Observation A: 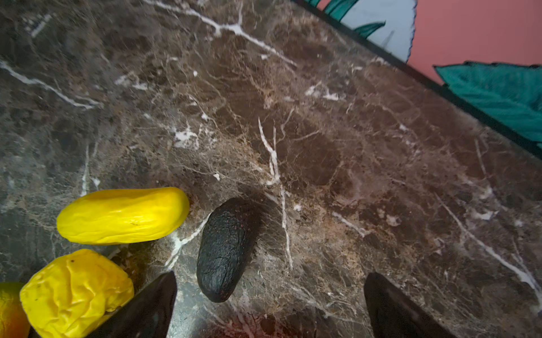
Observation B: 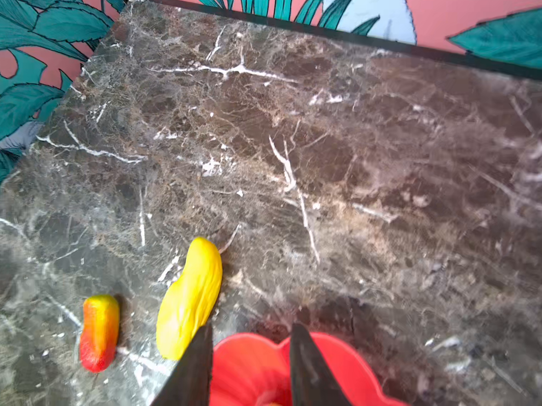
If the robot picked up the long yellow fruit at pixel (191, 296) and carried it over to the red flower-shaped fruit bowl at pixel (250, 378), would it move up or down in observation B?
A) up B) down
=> B) down
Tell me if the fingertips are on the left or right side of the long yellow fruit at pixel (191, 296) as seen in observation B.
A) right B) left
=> A) right
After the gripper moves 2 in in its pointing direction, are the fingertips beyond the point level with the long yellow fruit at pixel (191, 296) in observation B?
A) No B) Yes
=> A) No
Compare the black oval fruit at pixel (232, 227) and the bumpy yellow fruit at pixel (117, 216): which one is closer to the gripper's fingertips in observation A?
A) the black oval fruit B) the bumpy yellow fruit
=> A) the black oval fruit
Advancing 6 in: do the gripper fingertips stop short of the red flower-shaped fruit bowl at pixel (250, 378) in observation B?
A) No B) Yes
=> A) No
